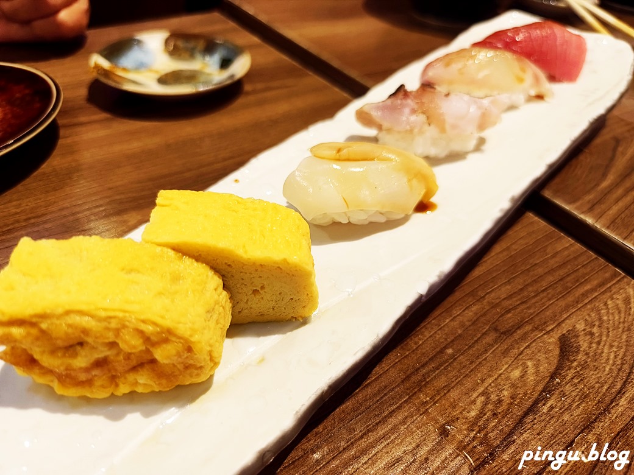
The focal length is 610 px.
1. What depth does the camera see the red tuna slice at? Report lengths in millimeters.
355
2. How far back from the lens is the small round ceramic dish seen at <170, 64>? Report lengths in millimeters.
371
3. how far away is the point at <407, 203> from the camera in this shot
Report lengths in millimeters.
268
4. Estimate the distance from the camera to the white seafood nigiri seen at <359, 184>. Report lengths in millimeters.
264
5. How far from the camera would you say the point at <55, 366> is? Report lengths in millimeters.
206
